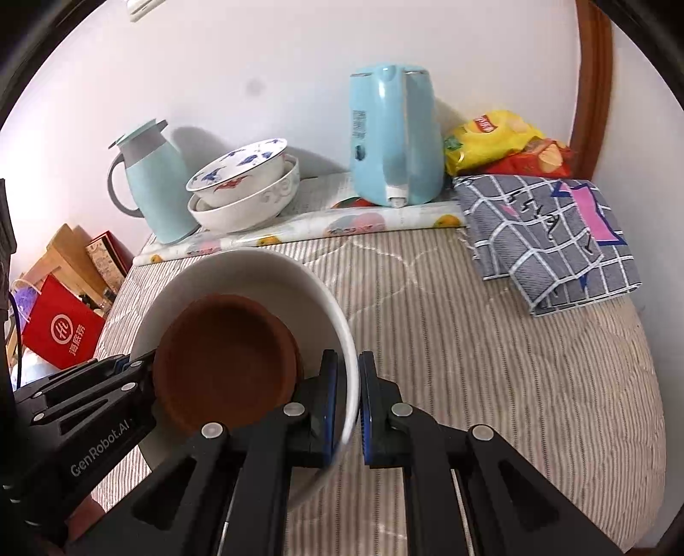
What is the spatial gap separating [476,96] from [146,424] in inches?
22.84

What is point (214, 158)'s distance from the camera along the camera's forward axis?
437mm

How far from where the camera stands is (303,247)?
1.161 ft

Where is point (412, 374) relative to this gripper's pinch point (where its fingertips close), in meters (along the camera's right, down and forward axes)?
(0.059, 0.042, 0.102)

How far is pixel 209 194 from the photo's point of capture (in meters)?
0.319

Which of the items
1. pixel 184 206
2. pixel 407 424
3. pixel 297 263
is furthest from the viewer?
pixel 184 206

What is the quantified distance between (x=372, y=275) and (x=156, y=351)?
0.245m

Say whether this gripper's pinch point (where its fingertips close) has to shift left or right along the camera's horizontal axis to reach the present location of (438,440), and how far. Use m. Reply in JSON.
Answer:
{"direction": "right", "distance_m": 0.025}

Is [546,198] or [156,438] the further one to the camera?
[546,198]

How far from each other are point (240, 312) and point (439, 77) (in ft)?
1.550

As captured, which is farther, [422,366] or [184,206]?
[184,206]

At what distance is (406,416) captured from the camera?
0.074 metres

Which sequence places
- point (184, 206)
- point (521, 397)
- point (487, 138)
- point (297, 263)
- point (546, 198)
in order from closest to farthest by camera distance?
point (297, 263), point (521, 397), point (546, 198), point (487, 138), point (184, 206)

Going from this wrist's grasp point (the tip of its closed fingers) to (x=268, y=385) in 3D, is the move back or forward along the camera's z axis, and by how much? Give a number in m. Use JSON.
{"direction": "back", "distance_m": 0.019}

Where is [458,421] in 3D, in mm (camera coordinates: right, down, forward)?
(98, 115, 196)

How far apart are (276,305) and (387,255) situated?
0.218 meters

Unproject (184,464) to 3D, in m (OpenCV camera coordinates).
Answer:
(-0.045, 0.048, 0.050)

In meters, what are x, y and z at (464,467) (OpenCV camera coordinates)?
(0.035, 0.053, 0.060)

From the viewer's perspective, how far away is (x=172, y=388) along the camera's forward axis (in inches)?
3.86

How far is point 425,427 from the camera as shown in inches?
2.69

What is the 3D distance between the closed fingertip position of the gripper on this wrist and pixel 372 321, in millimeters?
145

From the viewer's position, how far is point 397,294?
0.288 meters

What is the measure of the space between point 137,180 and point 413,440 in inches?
20.38

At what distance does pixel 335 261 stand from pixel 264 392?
23.8 cm

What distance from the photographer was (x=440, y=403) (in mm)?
210

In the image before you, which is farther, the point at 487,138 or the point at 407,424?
the point at 487,138

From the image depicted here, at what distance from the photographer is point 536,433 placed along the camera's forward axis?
170 millimetres
